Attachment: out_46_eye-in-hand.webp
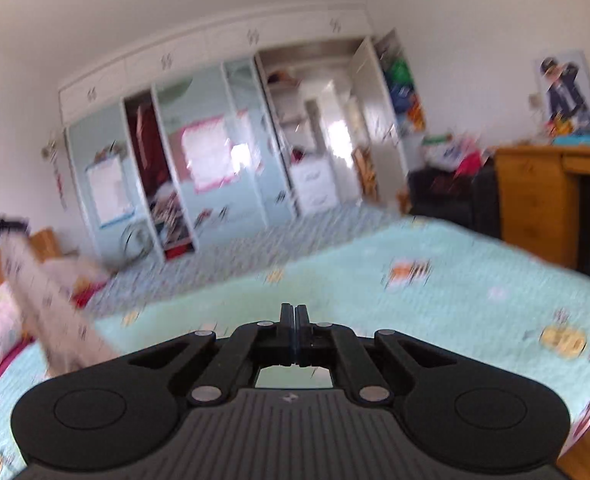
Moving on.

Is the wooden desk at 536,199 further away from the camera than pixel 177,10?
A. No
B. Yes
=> A. No
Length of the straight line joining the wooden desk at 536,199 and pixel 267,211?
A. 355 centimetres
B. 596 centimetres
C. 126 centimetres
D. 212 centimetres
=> D. 212 centimetres
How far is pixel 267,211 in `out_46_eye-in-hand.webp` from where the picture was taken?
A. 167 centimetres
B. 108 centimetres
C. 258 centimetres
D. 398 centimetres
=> C. 258 centimetres
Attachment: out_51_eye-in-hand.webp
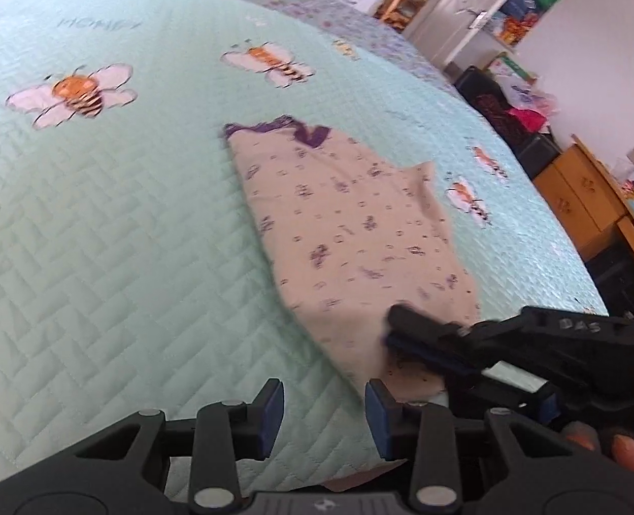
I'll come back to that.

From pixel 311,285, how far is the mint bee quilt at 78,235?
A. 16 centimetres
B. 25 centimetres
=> A. 16 centimetres
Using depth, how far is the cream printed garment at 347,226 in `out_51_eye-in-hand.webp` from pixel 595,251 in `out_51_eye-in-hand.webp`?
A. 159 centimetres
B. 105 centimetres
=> A. 159 centimetres
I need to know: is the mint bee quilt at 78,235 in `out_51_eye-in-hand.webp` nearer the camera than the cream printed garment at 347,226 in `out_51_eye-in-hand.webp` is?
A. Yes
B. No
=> A. Yes
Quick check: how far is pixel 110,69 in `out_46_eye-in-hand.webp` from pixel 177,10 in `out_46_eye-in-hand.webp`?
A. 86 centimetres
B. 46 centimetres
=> A. 86 centimetres
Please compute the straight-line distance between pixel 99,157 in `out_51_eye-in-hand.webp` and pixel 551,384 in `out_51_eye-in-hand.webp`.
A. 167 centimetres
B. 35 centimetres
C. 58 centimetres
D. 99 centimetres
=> B. 35 centimetres
